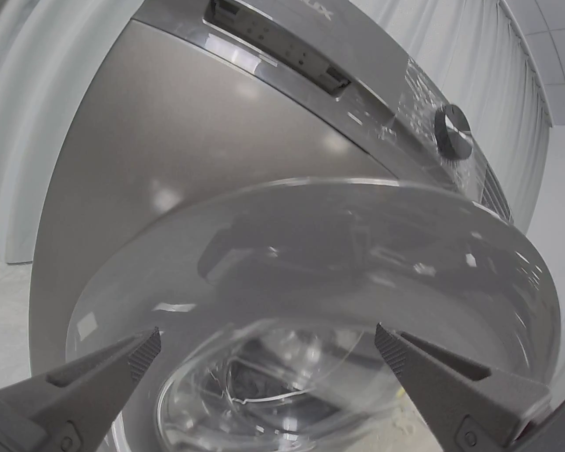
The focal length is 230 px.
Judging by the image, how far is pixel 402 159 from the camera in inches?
7.52

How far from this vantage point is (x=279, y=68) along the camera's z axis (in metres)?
0.143

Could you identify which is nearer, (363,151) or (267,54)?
(267,54)

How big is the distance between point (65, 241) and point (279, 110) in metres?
0.193

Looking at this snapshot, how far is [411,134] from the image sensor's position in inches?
7.13

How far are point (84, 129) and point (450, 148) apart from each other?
1.032 feet

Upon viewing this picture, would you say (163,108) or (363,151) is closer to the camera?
(163,108)

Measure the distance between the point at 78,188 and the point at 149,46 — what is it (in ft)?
0.376

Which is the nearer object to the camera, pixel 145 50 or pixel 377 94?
pixel 145 50

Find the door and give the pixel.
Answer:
[370, 248]

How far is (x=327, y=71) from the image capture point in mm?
151

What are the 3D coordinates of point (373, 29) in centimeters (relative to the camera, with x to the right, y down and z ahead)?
(8.7, -17.7, 15.8)

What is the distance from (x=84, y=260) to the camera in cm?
13.8

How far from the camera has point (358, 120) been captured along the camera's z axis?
16.9cm

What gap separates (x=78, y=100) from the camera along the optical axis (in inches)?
4.34

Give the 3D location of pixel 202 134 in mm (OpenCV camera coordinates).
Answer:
(-54, -63, 143)

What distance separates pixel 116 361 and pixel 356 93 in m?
0.216

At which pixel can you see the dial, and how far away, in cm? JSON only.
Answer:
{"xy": [453, 133], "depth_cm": 19.0}

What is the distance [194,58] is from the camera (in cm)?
12.6
